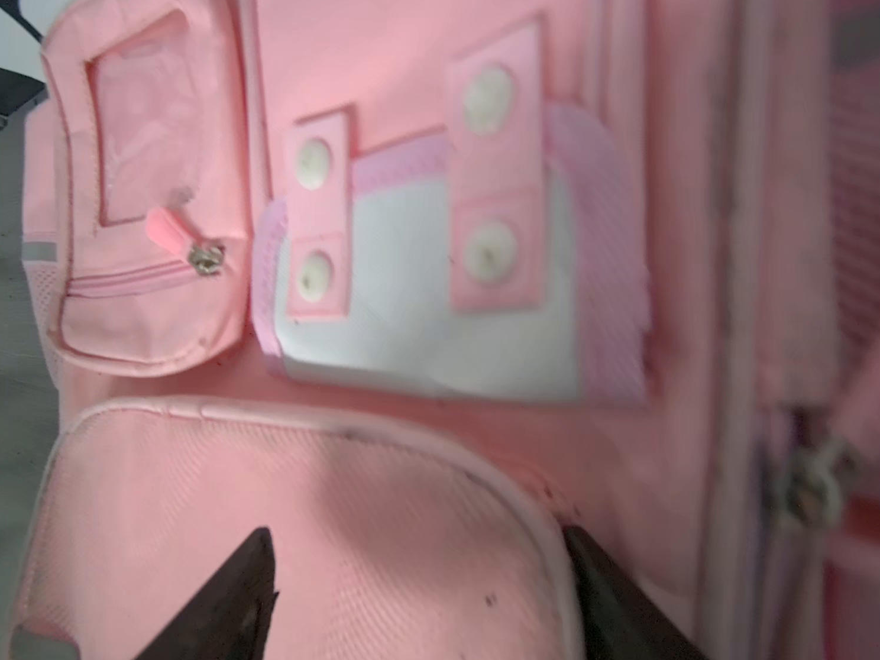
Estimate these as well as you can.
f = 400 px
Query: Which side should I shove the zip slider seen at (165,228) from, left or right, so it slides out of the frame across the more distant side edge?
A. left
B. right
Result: A
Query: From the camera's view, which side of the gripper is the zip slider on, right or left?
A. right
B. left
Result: B
